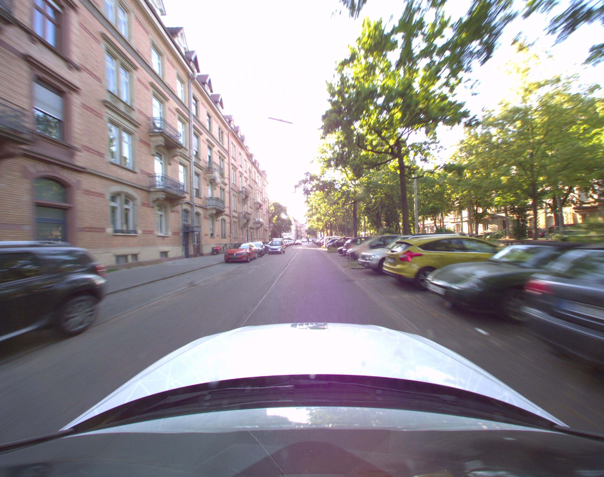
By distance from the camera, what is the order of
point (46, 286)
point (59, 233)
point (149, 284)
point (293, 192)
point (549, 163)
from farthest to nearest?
point (293, 192), point (549, 163), point (59, 233), point (149, 284), point (46, 286)

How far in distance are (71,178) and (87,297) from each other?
8604 mm

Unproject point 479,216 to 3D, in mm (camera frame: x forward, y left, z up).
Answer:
(43751, -33535, 4002)

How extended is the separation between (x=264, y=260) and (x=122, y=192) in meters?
9.48

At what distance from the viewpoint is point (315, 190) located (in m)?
24.1

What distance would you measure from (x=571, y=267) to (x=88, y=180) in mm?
15232

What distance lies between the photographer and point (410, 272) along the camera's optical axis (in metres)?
6.22

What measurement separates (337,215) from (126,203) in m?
31.1

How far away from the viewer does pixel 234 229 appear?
31.2 metres

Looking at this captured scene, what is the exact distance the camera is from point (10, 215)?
752 centimetres

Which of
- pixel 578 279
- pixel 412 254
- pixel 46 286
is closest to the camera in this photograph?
pixel 578 279

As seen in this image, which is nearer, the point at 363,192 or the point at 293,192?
the point at 363,192

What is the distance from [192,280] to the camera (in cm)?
929

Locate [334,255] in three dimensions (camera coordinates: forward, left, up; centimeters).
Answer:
(2027, -252, -159)

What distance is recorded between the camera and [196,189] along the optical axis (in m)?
20.9

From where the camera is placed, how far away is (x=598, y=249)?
2289 mm

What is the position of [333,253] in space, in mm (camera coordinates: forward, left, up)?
(22715, -2735, -1588)

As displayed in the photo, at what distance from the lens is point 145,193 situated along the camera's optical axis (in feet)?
45.7

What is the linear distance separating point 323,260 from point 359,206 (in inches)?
658

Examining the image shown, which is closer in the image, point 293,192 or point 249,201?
point 293,192

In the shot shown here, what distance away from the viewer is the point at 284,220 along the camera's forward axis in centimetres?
7212

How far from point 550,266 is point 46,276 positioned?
6.98 m
